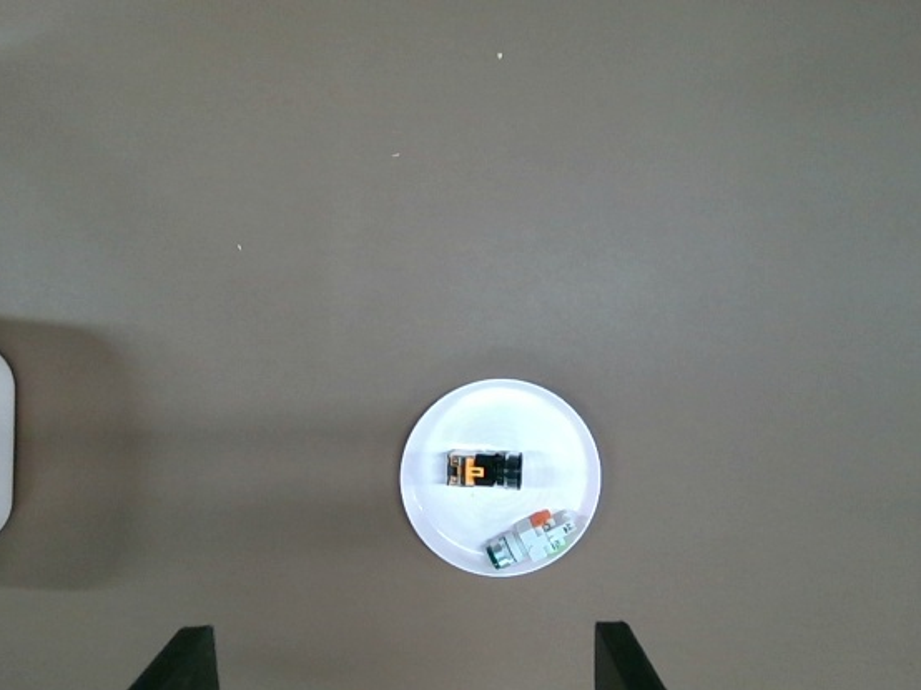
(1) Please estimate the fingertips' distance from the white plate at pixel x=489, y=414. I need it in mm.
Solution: 442
